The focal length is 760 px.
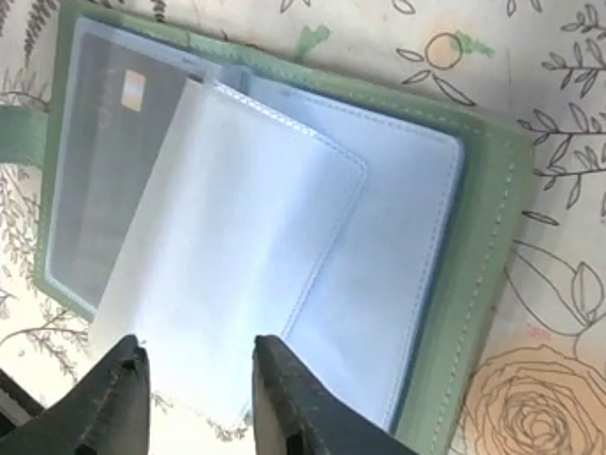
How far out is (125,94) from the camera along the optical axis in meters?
0.223

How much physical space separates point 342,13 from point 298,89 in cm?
2.1

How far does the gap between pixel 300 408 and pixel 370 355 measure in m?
0.090

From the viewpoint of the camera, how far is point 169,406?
0.818ft

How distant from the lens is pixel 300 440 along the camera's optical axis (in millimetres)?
91

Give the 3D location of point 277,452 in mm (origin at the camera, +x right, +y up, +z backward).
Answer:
(-4, -30, -102)

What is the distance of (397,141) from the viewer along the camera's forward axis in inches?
6.95

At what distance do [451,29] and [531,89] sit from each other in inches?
0.87

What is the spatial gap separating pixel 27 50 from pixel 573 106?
18.2cm

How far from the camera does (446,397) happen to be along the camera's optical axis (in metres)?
0.186

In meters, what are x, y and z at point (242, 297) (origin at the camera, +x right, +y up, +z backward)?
(-0.018, -0.019, -0.211)

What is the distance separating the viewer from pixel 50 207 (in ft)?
0.847

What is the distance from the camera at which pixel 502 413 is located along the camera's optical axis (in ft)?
0.604

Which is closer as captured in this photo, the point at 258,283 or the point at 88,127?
the point at 258,283

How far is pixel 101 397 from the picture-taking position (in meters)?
0.103

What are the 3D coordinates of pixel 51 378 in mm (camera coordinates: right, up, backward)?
(-98, -59, -285)

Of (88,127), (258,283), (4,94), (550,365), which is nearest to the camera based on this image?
(550,365)

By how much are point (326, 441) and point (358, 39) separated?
0.399ft

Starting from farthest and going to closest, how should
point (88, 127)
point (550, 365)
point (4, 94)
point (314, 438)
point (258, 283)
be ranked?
1. point (4, 94)
2. point (88, 127)
3. point (258, 283)
4. point (550, 365)
5. point (314, 438)

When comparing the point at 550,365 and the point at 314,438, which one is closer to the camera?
the point at 314,438

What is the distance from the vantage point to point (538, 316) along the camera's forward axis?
176 mm

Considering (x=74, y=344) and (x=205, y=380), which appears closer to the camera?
(x=205, y=380)

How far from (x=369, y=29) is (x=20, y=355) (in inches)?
7.65
